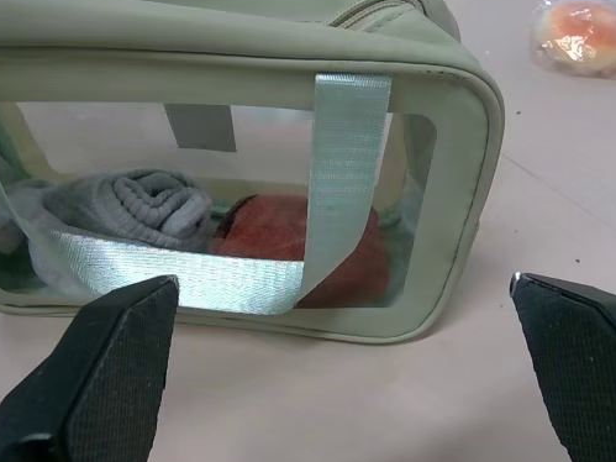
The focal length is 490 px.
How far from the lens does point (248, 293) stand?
206mm

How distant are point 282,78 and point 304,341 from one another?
13.7 cm

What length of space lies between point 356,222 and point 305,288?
0.121 ft

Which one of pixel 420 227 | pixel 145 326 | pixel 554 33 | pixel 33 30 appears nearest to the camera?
pixel 145 326

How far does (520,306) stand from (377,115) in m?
0.078

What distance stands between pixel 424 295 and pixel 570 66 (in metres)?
0.355

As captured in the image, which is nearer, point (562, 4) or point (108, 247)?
point (108, 247)

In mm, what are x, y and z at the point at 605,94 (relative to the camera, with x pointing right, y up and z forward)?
(258, 119, 426)

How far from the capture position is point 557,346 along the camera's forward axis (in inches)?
3.36

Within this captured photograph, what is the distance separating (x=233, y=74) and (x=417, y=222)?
9.2 centimetres

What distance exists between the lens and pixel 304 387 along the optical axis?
0.225m

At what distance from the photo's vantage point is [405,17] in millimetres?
177

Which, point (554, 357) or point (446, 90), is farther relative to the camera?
point (446, 90)

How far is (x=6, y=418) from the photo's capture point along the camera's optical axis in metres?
0.057

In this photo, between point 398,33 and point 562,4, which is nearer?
point 398,33

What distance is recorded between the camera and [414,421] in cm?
21.4

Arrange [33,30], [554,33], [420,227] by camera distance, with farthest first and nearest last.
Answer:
1. [554,33]
2. [420,227]
3. [33,30]

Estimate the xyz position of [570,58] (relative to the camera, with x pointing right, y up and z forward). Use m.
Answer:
(0.244, 0.160, 0.456)

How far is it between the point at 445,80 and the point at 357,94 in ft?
0.095

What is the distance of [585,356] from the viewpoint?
77 millimetres

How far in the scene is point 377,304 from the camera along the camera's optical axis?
0.236 meters

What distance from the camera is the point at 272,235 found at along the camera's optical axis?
0.744 ft

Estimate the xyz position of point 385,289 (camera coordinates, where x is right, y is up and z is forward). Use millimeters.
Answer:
(37, -28, 233)
